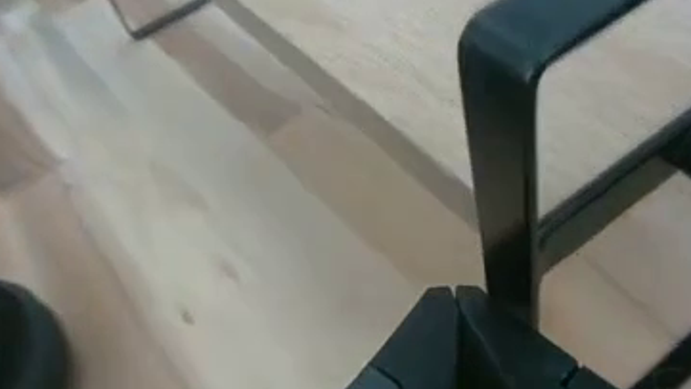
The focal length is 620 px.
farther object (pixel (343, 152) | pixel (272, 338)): pixel (343, 152)
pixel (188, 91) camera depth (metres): 0.397
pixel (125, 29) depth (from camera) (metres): 0.470
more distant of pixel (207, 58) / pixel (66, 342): pixel (207, 58)
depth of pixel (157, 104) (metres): 0.395
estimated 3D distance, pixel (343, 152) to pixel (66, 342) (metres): 0.154
